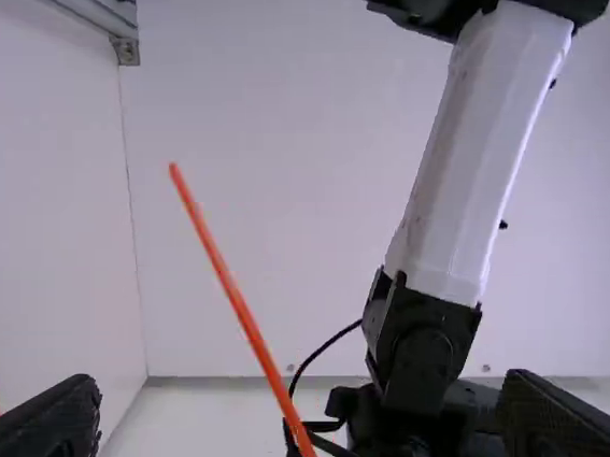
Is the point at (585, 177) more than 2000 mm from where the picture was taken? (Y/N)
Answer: N.
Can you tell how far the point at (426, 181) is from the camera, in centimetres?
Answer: Its depth is about 27.3 cm.
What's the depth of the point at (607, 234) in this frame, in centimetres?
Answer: About 82.5 cm from the camera.
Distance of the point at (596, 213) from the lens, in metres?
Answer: About 0.816 m from the camera.
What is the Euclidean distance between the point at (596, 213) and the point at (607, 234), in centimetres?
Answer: 5.1 cm
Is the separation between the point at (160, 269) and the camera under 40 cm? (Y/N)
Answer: N.
